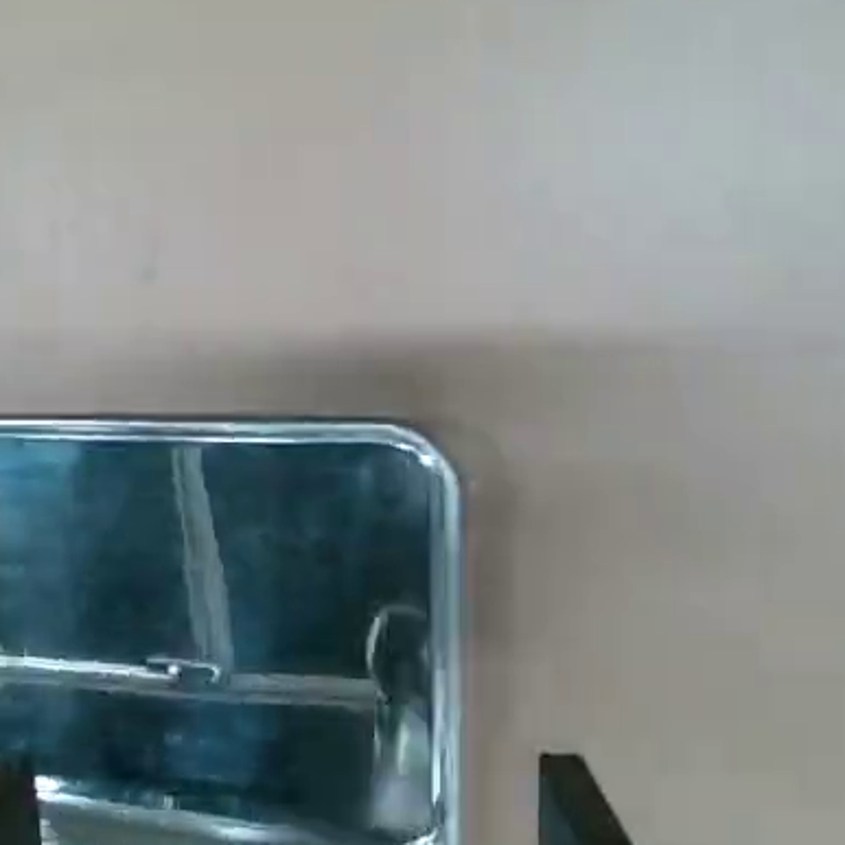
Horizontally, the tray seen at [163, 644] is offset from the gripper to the left.
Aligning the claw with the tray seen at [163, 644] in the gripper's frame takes 7.2 centimetres left and 5.2 centimetres down.
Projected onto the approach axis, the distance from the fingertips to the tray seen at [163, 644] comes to 21.8 centimetres.
